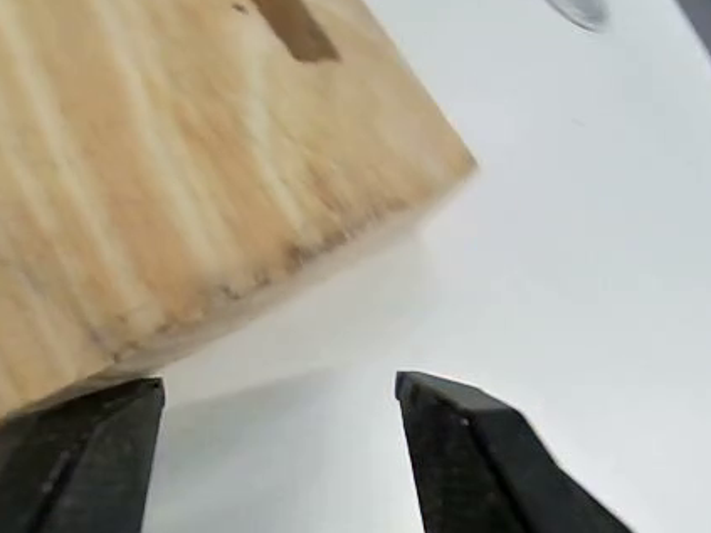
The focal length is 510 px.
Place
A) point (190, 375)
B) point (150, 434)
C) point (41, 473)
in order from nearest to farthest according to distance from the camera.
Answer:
point (41, 473) < point (150, 434) < point (190, 375)

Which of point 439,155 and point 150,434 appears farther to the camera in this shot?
point 439,155

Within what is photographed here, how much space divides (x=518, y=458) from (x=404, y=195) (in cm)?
6.8

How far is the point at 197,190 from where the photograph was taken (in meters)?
0.088

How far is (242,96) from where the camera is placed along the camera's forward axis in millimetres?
105

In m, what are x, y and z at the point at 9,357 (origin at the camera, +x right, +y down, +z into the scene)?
(-0.046, 0.012, 0.062)

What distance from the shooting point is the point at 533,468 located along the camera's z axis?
0.065 meters

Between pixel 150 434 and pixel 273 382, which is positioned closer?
pixel 150 434

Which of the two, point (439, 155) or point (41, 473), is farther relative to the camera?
point (439, 155)

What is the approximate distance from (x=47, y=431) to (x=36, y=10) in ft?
0.234

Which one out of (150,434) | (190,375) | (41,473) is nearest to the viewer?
(41,473)

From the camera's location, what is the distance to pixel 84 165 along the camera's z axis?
0.257 feet

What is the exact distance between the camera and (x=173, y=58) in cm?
10.0

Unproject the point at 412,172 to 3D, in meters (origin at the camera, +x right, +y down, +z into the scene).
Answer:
(0.013, -0.022, 0.126)

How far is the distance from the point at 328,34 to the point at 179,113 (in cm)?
5.6

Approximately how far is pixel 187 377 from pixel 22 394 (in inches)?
1.79

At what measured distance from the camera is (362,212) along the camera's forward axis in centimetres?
10.9

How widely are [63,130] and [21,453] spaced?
0.164 feet

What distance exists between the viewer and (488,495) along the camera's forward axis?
0.212 feet

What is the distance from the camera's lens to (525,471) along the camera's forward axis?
0.212 ft

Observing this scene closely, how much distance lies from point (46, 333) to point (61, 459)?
18mm

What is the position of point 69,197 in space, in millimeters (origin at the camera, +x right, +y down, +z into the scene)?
(-43, -10, 74)

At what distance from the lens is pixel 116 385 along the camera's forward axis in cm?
7.5
